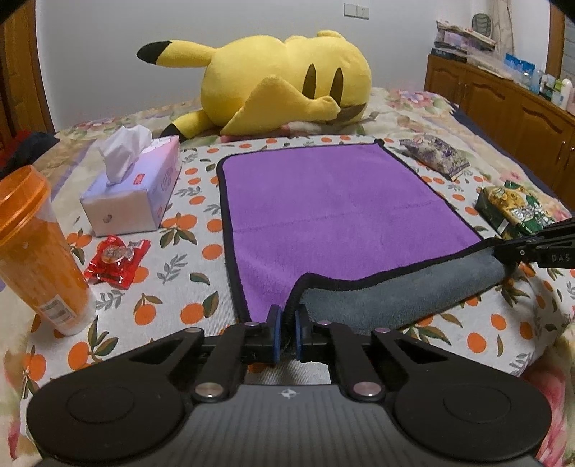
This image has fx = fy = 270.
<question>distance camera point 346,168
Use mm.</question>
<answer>375 millimeters</answer>
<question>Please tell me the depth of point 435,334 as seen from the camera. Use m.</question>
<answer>0.19 meters</answer>
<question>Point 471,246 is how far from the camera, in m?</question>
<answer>0.24 meters</answer>
